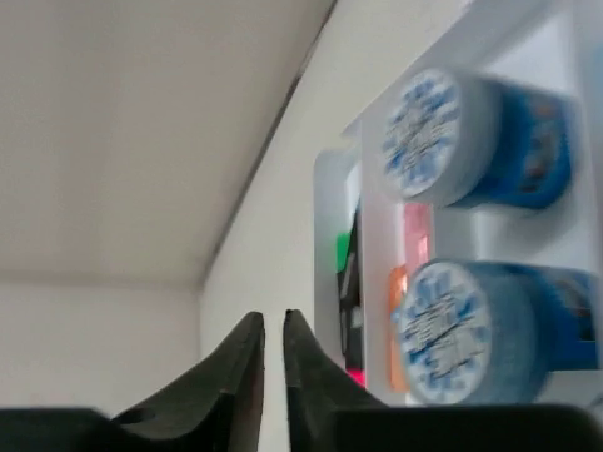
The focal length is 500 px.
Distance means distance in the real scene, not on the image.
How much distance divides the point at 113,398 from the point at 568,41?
93.6 cm

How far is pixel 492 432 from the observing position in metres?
0.032

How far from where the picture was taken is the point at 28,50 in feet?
1.887

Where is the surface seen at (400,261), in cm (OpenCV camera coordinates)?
(7.1, 2.5, 35.4)

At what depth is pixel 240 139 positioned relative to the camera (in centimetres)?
73.6

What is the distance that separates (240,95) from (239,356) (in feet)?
1.978

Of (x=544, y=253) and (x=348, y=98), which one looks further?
(x=348, y=98)

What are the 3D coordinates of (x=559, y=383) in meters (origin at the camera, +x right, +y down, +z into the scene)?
(0.117, 0.071, 0.220)

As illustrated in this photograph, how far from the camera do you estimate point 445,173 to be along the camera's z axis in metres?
0.211

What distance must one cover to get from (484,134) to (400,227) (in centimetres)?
15.9

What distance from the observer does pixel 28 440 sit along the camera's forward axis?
3.1cm

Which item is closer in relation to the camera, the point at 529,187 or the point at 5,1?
the point at 529,187

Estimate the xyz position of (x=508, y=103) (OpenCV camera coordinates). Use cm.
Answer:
(8.8, -5.2, 21.4)

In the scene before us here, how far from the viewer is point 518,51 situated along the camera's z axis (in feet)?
0.902

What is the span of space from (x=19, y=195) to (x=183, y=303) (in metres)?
0.401

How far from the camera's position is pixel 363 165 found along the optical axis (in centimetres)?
37.2

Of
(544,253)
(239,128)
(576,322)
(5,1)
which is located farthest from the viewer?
(239,128)

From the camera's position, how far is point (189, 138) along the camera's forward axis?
0.722 meters

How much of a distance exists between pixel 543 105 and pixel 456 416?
0.221 meters

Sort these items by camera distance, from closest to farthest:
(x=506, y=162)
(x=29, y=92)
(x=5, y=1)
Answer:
(x=506, y=162) → (x=5, y=1) → (x=29, y=92)

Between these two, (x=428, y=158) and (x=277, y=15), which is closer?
(x=428, y=158)

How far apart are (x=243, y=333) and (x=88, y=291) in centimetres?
98.0

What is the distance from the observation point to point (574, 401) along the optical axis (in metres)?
0.214
